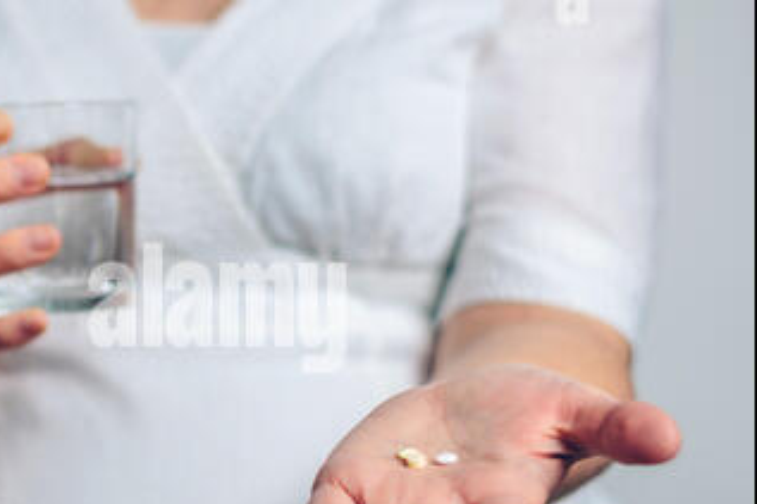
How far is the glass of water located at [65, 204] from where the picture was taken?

About 810 mm.

